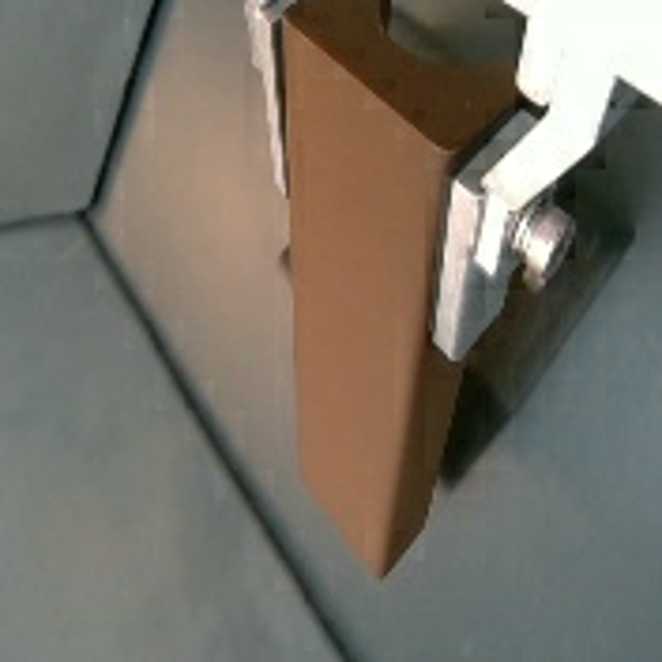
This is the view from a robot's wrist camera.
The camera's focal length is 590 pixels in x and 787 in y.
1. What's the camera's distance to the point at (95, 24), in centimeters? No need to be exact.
Approximately 38 cm.
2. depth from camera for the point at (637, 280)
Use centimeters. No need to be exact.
Approximately 23 cm.
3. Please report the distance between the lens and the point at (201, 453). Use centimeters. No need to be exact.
Approximately 37 cm.
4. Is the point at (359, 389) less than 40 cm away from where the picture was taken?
Yes.
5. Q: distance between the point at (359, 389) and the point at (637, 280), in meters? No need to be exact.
Approximately 0.13 m.
